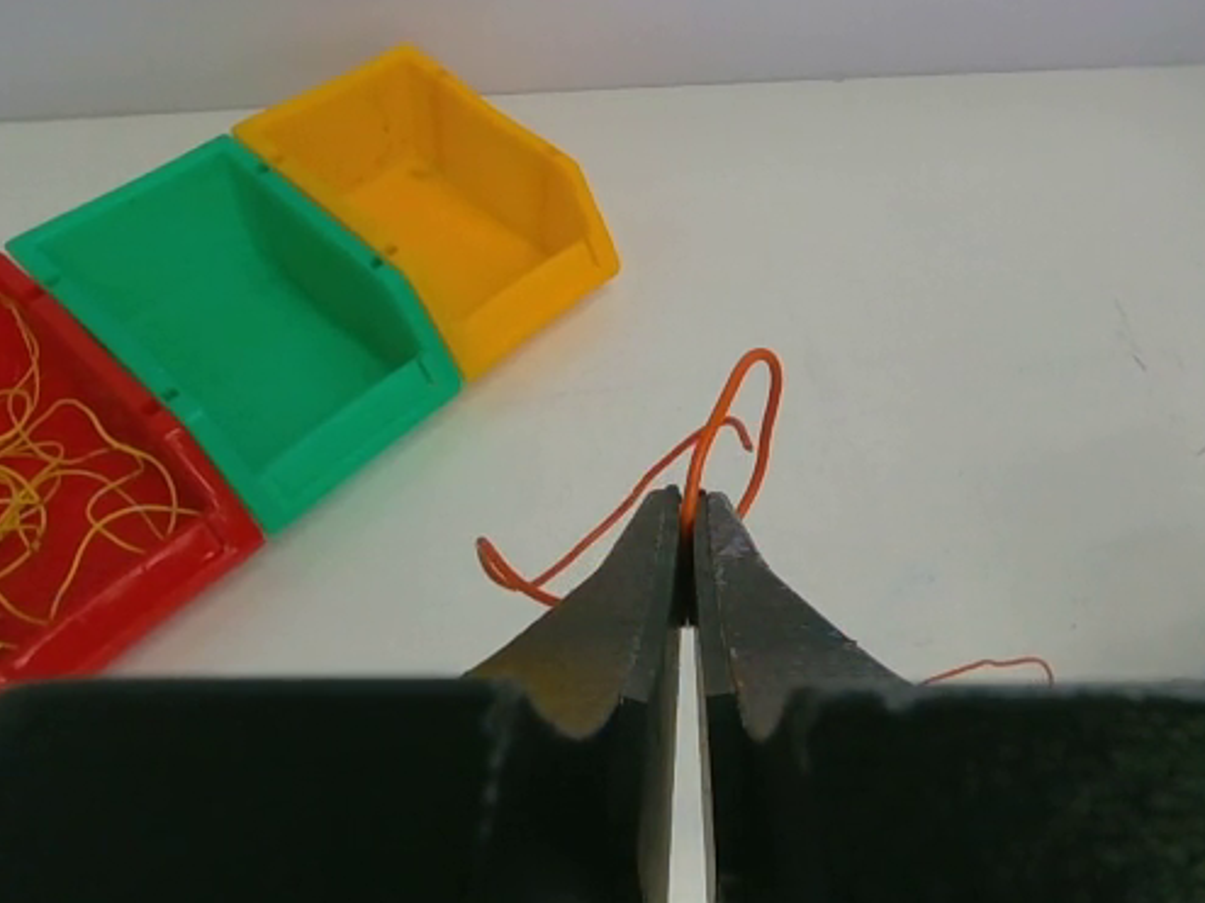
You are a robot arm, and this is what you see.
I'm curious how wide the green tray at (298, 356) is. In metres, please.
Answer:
0.118
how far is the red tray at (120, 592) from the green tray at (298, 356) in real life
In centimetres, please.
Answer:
16.2
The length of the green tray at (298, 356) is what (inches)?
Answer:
7.2
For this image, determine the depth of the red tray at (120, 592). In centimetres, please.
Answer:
39.6
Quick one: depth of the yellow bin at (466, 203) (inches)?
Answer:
23.4
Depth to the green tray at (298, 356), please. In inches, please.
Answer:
20.4
